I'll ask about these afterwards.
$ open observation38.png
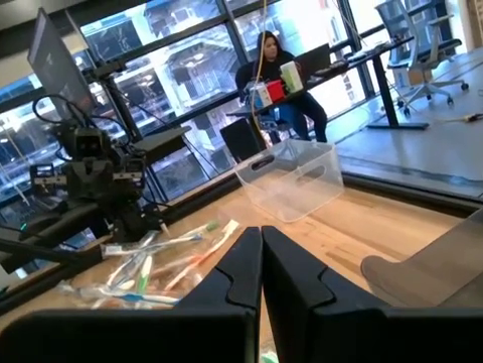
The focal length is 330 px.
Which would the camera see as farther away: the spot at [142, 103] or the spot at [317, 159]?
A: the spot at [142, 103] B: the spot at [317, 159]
A
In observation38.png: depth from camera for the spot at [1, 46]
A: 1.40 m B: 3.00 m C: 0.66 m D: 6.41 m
B
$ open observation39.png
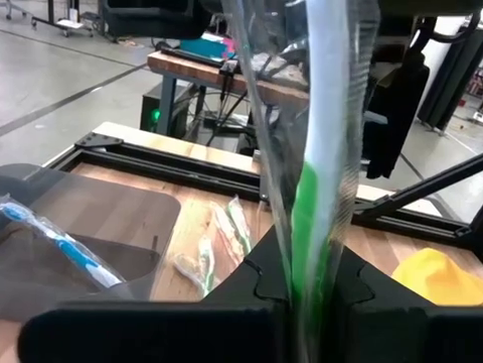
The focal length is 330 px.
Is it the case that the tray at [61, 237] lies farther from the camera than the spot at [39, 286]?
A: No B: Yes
B
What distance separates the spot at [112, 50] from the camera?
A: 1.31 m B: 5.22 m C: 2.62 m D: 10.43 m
B
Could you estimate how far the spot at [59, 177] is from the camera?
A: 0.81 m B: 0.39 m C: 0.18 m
B
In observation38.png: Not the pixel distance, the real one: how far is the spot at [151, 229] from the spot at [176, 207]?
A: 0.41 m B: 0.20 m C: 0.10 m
C
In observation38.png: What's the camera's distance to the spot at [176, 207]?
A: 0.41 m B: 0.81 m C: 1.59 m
B
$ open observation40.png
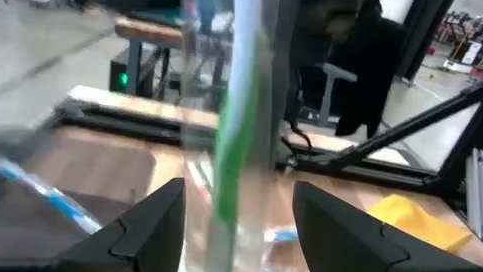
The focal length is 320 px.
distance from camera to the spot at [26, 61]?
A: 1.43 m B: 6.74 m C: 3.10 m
C
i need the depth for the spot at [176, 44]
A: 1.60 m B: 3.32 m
A
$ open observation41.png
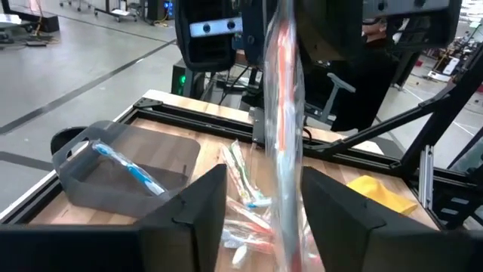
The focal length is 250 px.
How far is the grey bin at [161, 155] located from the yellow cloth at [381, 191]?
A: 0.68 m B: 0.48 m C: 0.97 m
B
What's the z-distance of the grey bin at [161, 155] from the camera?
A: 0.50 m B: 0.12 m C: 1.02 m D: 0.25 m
A
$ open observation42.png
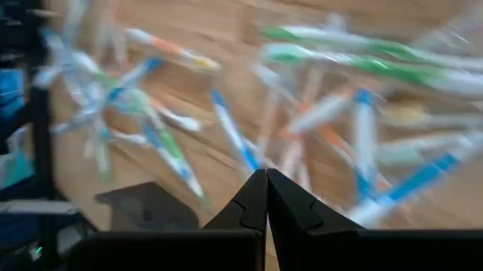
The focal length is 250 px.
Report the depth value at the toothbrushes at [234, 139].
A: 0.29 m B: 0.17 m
A
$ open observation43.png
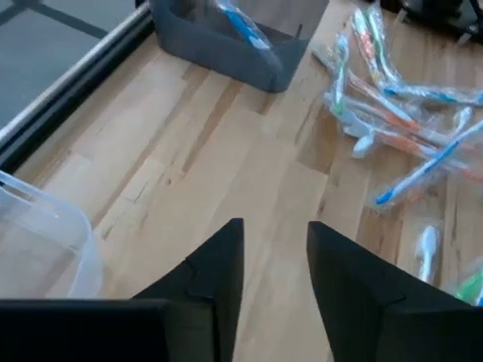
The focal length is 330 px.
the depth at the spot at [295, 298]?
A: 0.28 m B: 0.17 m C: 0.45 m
A
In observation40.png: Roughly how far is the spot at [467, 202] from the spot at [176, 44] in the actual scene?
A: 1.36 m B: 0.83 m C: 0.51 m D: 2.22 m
A
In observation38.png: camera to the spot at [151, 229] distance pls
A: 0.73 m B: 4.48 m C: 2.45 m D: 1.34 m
A
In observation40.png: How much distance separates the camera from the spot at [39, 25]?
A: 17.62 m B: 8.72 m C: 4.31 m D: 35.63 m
C
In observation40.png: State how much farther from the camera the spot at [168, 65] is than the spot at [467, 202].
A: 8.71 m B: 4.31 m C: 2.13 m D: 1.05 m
C
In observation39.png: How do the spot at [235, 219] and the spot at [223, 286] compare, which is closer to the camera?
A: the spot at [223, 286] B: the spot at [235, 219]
A
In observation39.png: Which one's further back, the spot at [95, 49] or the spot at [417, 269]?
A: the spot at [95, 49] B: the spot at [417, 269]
A
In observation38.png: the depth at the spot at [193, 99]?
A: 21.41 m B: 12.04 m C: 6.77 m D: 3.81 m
D
